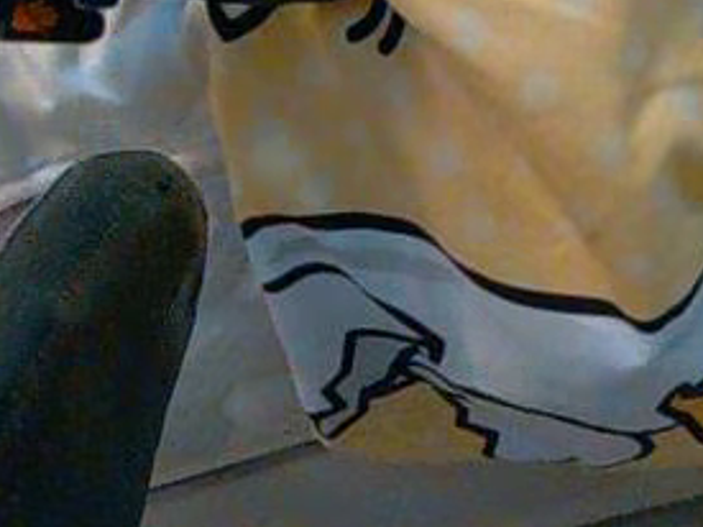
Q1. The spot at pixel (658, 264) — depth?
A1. About 322 millimetres from the camera.

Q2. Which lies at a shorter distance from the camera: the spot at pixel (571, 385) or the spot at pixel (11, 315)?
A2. The spot at pixel (11, 315) is closer to the camera.

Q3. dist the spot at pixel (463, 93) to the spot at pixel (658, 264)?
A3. The distance is about 84 millimetres.

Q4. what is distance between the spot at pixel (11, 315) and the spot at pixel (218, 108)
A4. My estimate is 275 millimetres.

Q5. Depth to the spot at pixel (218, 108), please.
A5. Roughly 344 millimetres.

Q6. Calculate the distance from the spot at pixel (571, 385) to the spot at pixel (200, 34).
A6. Roughly 182 millimetres.

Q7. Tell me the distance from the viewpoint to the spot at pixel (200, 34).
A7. Roughly 339 millimetres from the viewpoint.

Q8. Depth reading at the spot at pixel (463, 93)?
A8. The depth is 304 millimetres.

